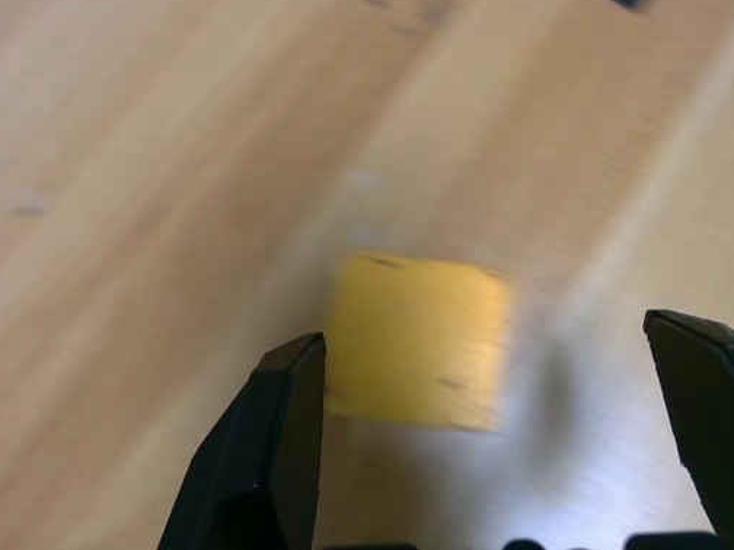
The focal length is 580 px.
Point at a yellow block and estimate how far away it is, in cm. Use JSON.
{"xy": [418, 326], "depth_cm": 13.6}
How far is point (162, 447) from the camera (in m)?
0.160
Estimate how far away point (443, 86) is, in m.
0.184
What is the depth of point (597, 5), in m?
0.191
